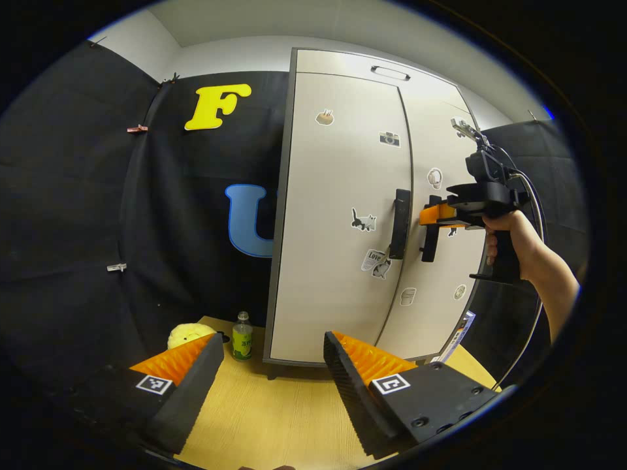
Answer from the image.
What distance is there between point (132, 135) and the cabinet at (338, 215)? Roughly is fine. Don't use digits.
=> Ninety-one centimetres.
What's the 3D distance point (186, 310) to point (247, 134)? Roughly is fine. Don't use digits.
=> Ninety-one centimetres.
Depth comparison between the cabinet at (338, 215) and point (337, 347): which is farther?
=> The cabinet at (338, 215).
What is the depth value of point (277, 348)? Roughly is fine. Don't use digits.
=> Forty-two centimetres.
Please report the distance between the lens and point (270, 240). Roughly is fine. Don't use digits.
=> Seventy-five centimetres.
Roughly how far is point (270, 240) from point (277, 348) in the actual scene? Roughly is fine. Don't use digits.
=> Forty-four centimetres.
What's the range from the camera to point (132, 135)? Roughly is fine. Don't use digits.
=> Fifty-three centimetres.
